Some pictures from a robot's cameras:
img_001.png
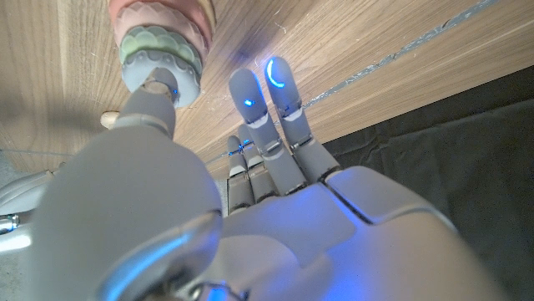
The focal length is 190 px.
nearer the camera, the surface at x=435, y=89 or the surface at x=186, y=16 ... surface at x=186, y=16
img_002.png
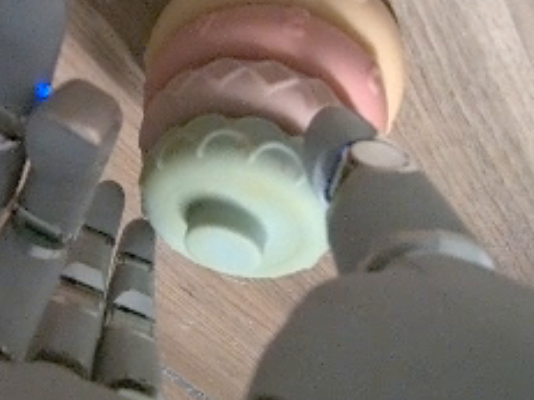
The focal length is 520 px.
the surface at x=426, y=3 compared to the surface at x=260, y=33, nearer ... surface at x=260, y=33
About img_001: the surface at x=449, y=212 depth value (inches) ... 15.3
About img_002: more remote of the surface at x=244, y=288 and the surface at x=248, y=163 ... surface at x=244, y=288
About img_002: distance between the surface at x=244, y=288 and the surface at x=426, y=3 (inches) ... 8.0
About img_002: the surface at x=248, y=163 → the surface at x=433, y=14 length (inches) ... 3.2
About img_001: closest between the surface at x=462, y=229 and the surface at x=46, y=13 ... surface at x=46, y=13
